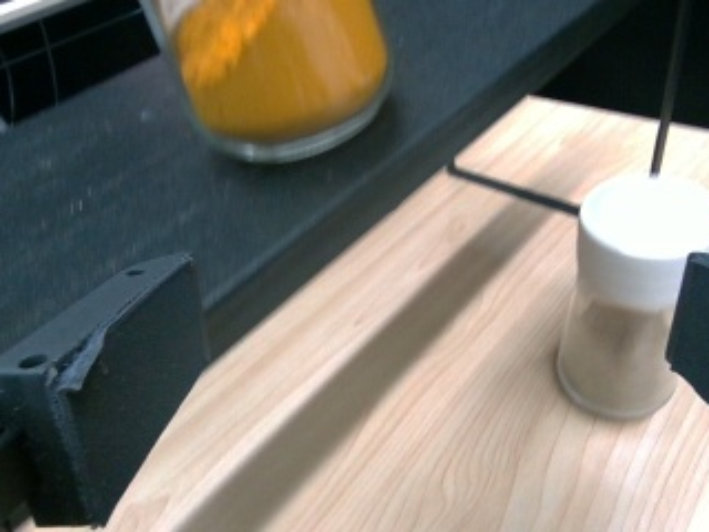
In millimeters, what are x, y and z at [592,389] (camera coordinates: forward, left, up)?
(231, -119, -62)

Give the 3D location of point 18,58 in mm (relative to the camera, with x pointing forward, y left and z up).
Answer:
(1635, 1070, 665)

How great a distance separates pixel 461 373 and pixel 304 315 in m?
0.123

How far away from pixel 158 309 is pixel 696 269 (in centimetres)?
8.5

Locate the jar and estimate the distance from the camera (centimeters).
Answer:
(636, 300), 18.5 centimeters

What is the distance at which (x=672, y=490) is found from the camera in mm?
204

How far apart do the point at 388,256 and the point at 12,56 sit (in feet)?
5.908

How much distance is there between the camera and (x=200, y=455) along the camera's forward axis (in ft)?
0.948

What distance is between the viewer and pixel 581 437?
0.762ft

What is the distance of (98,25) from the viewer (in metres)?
1.726

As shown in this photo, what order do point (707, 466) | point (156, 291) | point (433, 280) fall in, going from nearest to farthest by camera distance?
point (156, 291) → point (707, 466) → point (433, 280)

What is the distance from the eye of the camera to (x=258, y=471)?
0.271 metres

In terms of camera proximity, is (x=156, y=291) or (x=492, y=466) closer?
(x=156, y=291)

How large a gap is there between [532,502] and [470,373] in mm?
77

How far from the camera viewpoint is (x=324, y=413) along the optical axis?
285mm

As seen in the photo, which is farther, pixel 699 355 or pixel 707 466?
pixel 707 466

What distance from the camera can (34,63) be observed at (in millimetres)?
1665

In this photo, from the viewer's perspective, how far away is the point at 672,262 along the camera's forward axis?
0.170 metres
